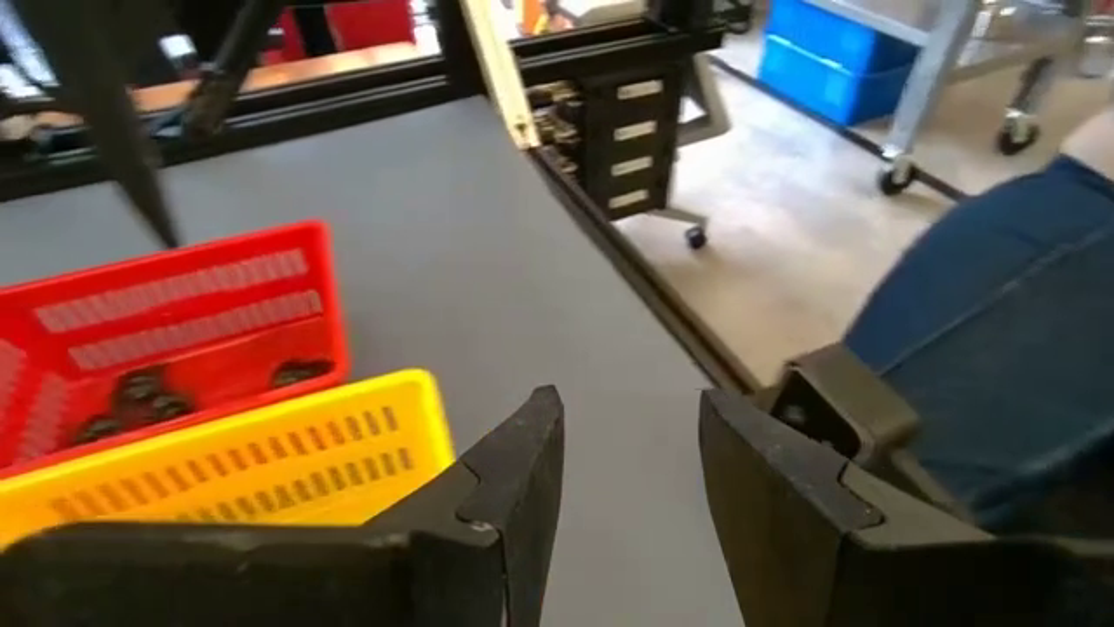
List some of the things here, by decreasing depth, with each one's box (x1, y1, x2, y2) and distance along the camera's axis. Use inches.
blue plastic bin: [759, 35, 912, 125], 89.5 in
blue plastic bin: [766, 0, 919, 73], 82.0 in
metal cart: [808, 0, 1091, 195], 74.2 in
red plastic basket: [0, 223, 348, 477], 11.8 in
dark metal part: [272, 361, 334, 388], 11.1 in
dark metal part: [113, 367, 164, 406], 10.9 in
dark metal part: [150, 394, 195, 423], 10.6 in
dark metal part: [73, 415, 125, 444], 10.3 in
yellow plastic basket: [0, 371, 454, 547], 8.9 in
dark metal part: [14, 0, 179, 247], 4.7 in

